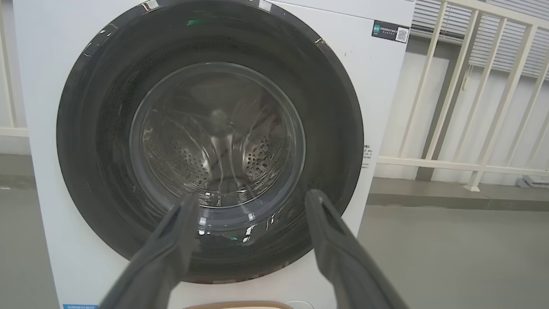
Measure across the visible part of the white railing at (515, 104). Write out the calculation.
Actual size ≈ 90.9 cm
Edge pixels: (499, 172), (536, 17)
Size in pixels = √((536 − 499)² + (172 − 17)²) = 159 px
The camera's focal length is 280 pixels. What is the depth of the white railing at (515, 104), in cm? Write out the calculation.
Depth = focal length × actual size / size in pixels = 280 × 90.9 / 159 = 160.1 cm
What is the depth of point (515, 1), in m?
1.463
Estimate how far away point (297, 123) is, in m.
0.480
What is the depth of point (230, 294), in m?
0.594
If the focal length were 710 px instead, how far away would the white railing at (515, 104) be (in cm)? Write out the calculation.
Depth = focal length × actual size / size in pixels = 710 × 90.9 / 159 = 405.9 cm
